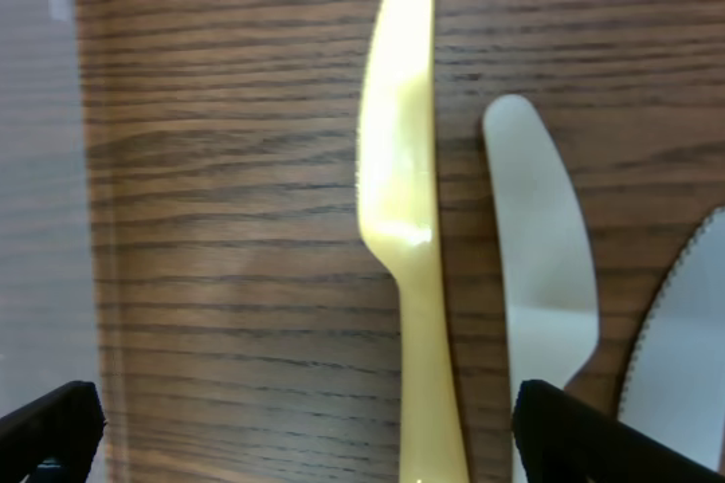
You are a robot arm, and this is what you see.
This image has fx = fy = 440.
### how far in front of the tool tip is the yellow knife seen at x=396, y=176, along the approach
~48 mm

### Compared with the jaws, is the yellow knife on the left or the right?
right

### How far above or below the gripper's pointing line is the yellow knife in the wrist camera image?
36 mm up

